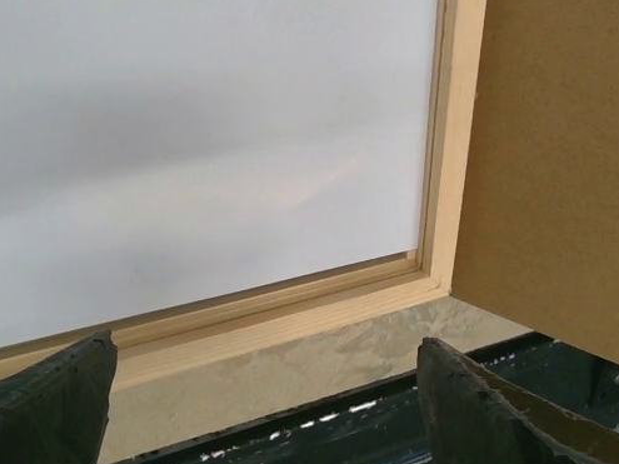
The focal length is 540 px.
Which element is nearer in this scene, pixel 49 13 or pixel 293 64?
pixel 49 13

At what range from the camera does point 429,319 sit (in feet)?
1.01

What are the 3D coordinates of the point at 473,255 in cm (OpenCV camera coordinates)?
(8.1, 1.2, 26.8)

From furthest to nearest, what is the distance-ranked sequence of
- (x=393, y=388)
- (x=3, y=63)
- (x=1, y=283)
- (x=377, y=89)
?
(x=393, y=388) → (x=377, y=89) → (x=1, y=283) → (x=3, y=63)

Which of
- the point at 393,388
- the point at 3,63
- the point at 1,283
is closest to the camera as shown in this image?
the point at 3,63

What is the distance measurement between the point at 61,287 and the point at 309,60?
0.13 meters

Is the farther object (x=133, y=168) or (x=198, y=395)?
(x=198, y=395)

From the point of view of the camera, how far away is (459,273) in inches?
10.87

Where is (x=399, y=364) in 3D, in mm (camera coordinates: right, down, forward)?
(52, 78, 312)

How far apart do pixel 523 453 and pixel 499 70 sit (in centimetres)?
19.1

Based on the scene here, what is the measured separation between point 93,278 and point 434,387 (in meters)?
0.15

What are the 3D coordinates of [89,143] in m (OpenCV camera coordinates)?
(-0.080, -0.032, 0.193)

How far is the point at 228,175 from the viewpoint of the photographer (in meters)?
0.22

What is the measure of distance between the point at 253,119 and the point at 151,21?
51mm

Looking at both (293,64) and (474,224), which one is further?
(474,224)

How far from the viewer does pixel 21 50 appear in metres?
0.17

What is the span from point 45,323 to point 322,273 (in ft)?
0.40

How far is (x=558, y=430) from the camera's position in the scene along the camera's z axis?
8.2 cm

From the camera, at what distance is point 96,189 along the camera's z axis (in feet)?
0.66

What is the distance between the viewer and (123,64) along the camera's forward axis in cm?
18.8

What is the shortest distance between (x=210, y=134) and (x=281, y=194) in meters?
0.04

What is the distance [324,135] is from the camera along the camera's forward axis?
23.3 cm

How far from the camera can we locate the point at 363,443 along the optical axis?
331 mm
